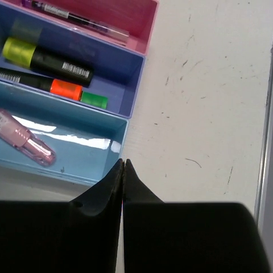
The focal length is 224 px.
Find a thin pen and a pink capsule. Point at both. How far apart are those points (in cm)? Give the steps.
Thin pen: pixel (73, 16), depth ≈ 28.8 cm
Pink capsule: pixel (21, 137), depth ≈ 24.9 cm
Difference in the image plane ≈ 16.6 cm
Depth difference = 28.8 - 24.9 = 3.9 cm
Straight-line distance = sqrt(difference in the image plane^2 + depth difference^2) = sqrt(16.6^2 + 3.9^2) = 17.1 cm
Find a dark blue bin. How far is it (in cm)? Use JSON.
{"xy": [116, 70], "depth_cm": 28.0}
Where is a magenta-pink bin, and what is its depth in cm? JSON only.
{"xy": [133, 23], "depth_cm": 29.7}
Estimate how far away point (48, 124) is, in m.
0.27
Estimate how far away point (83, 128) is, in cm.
28.1
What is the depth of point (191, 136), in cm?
33.1
